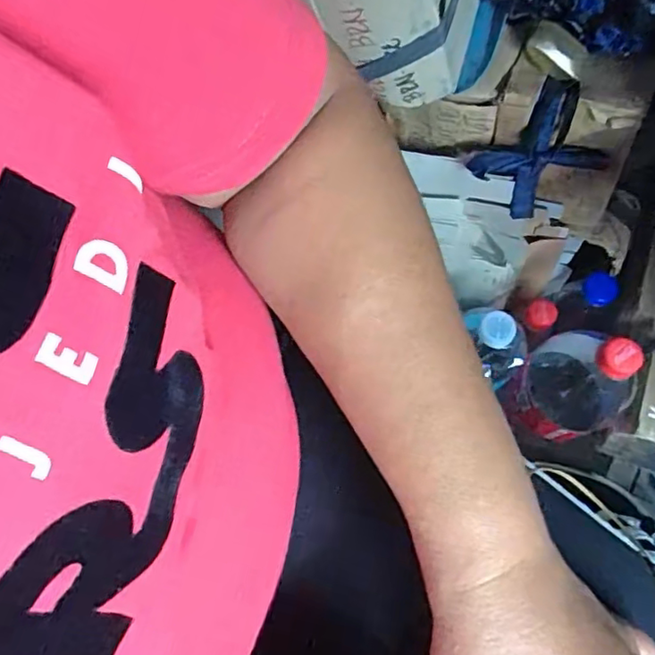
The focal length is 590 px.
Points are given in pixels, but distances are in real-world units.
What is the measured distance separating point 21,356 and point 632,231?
58.1cm

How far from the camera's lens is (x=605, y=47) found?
458 millimetres

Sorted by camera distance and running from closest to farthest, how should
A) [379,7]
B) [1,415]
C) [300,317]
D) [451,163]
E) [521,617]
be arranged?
1. [1,415]
2. [521,617]
3. [300,317]
4. [379,7]
5. [451,163]

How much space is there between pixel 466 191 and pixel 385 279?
1.164 ft

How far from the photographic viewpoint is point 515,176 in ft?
1.670

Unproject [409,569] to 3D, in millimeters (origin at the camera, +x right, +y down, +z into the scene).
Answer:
(40, 116, 288)

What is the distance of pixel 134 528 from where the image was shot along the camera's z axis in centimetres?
16.6

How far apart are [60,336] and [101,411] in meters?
0.021

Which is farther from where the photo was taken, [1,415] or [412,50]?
[412,50]

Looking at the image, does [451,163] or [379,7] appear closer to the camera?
[379,7]

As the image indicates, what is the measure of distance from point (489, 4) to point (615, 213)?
0.235 m

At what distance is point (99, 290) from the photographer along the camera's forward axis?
0.471 ft

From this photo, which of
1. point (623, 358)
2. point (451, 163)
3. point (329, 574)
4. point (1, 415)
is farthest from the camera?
point (451, 163)

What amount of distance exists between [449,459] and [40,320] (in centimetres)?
14.2

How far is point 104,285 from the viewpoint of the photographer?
0.144 m

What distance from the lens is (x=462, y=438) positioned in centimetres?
21.5

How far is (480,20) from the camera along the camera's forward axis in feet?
1.601

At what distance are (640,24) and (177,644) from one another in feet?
1.664

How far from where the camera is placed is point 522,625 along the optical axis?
20.5cm

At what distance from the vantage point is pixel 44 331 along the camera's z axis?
13.5cm

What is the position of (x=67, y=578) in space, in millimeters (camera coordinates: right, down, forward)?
(-66, 64, 154)

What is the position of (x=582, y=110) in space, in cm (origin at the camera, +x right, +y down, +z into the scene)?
(19.7, -16.8, 44.7)

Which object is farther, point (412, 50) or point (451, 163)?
point (451, 163)
